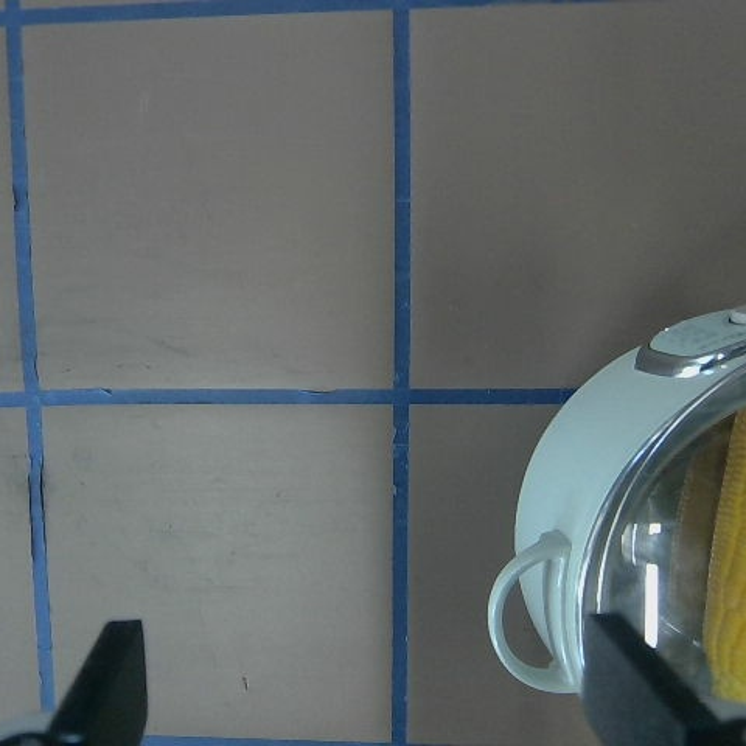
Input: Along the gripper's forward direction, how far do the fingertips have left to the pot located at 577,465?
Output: Roughly 194 mm ahead of the tips.
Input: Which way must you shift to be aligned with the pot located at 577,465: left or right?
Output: Right, no doubt.
